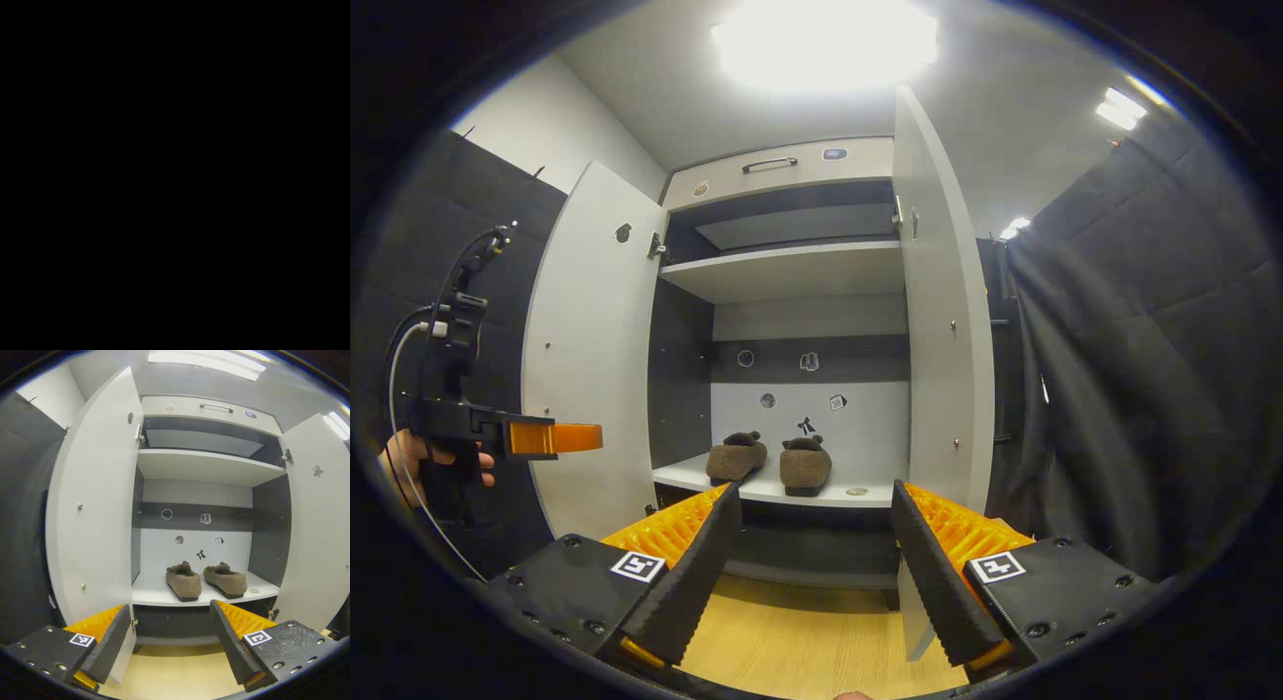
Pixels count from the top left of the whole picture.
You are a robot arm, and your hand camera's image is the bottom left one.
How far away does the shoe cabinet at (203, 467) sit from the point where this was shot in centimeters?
49.6cm
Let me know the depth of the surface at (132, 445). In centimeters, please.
33.2cm
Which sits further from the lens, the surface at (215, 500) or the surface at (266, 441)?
the surface at (215, 500)
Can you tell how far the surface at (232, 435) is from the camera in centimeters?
45.9cm
